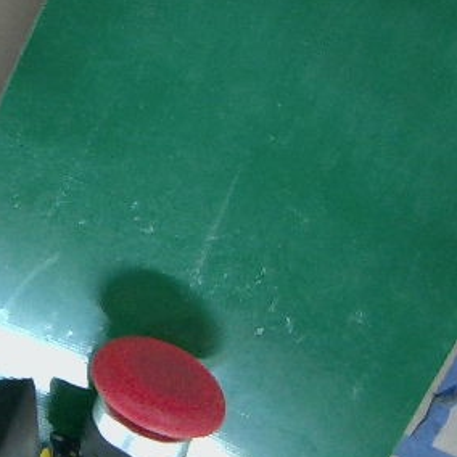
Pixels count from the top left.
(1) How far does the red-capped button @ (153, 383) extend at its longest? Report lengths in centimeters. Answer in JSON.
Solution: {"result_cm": 4.0}
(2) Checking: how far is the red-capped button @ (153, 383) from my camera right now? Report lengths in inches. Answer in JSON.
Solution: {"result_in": 8.2}
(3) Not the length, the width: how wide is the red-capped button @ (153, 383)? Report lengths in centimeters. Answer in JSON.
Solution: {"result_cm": 2.4}
